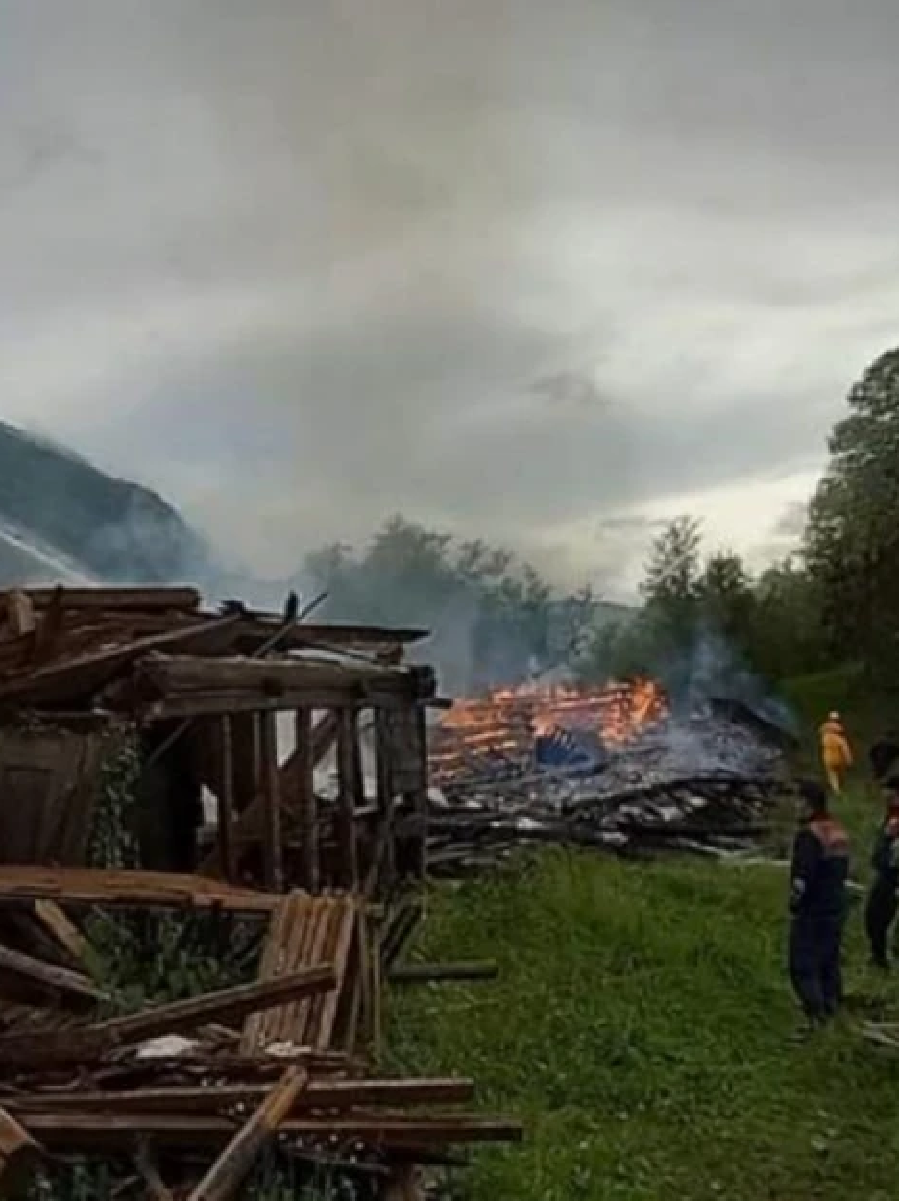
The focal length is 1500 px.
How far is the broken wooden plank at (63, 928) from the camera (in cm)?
686.7
